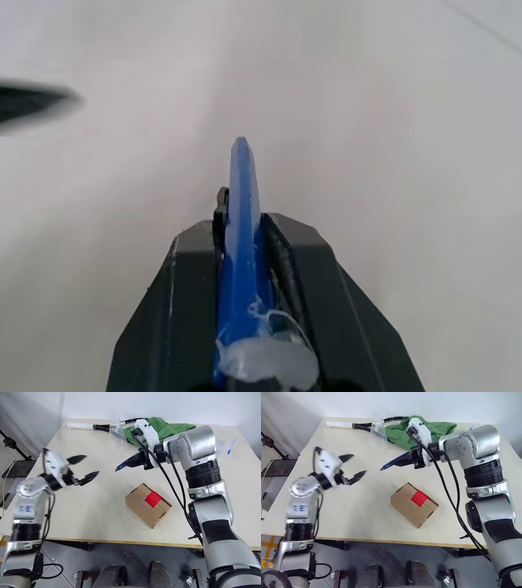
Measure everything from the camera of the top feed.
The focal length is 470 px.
How far away from the viewer does the cutter at column 242, row 224 sit?
1: 31.3cm
2: 16.1cm
3: 8.3cm
=> 3
Depth reading at the spot at column 302, row 344?
1: 11.4cm
2: 6.3cm
3: 3.4cm
=> 2
depth of the spot at column 228, row 217
1: 17.6cm
2: 8.8cm
=> 2
Camera-to-spot at column 225, row 218 range?
1: 3.4cm
2: 14.4cm
3: 5.5cm
4: 8.9cm
=> 4
